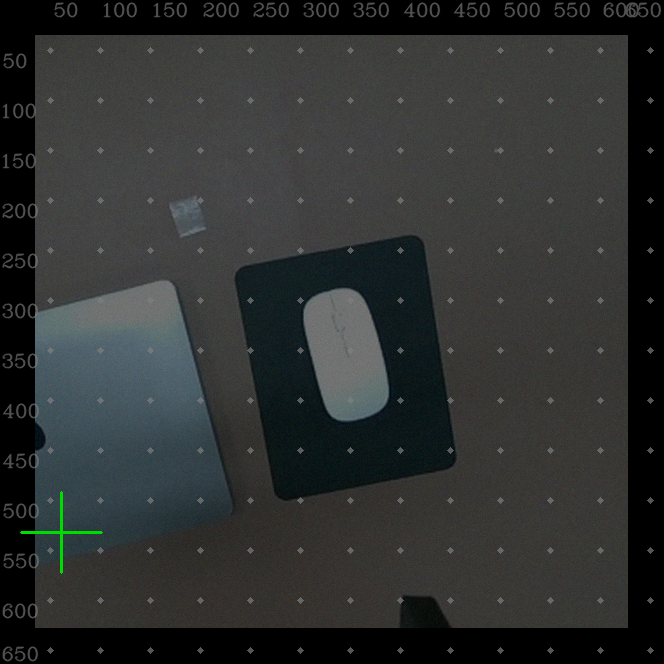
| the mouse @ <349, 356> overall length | 11.5cm. |
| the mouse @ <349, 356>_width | 5.8cm. |
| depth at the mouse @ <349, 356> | 57.8cm. |
